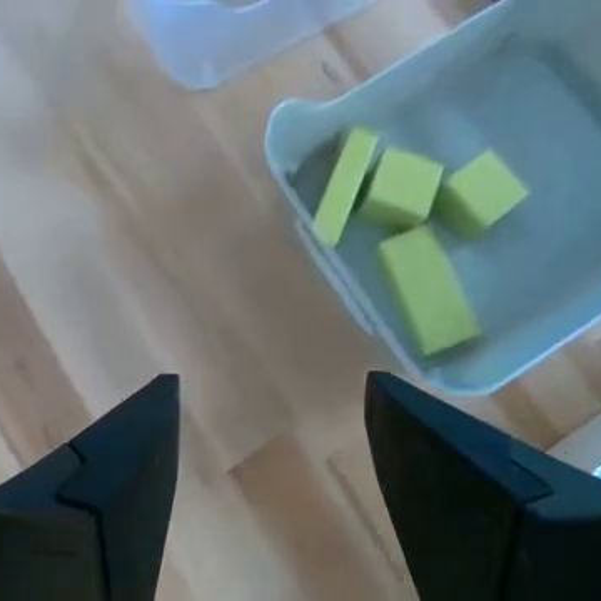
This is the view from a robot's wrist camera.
<question>Would shoving the yellow-green rectangular block at (414, 264) leftward bring it closer to the middle of the picture?</question>
<answer>yes</answer>
<question>Sliding the camera sideways to get the yellow-green rectangular block at (414, 264) out of the shot quickest, which way should it move, right or left?</question>
<answer>left</answer>
